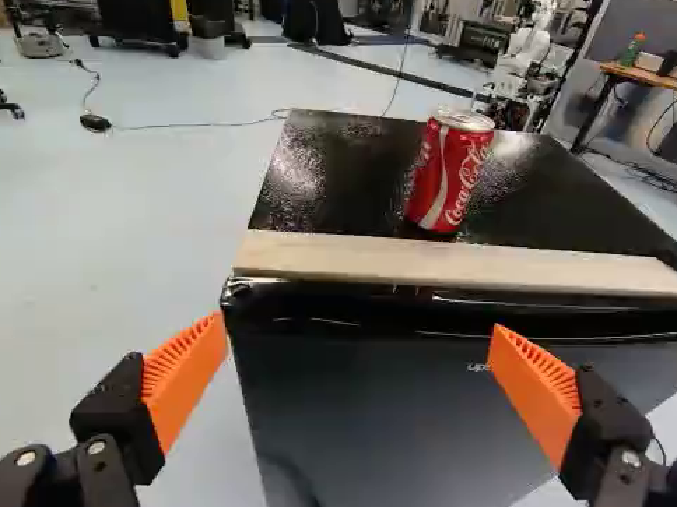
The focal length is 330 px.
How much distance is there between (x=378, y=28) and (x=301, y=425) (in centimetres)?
806.1

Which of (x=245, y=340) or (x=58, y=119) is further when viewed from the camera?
(x=58, y=119)

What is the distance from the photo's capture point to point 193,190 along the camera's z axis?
1.742 meters

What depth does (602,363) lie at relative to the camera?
292 mm

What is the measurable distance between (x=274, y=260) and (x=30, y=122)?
9.101ft

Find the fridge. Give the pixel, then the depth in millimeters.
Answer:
(369, 419), 360 millimeters

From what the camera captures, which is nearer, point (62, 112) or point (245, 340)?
point (245, 340)

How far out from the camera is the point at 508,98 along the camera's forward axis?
8.245 ft

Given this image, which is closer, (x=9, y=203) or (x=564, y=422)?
(x=564, y=422)

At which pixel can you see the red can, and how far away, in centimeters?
(451, 176), 28.3 centimeters

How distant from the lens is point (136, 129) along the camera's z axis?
2227 mm

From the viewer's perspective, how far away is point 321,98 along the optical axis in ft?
10.169

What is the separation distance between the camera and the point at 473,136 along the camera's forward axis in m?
0.263

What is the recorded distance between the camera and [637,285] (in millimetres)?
289

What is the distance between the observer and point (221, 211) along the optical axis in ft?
5.315

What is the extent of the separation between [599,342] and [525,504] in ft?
2.790

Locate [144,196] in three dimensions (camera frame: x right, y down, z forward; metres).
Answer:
(-0.926, -0.274, 1.662)

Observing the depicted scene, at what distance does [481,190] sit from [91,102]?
3022 mm

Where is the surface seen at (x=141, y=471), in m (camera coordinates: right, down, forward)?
(-0.067, 0.074, 0.118)

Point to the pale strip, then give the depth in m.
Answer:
(460, 260), 0.302 m
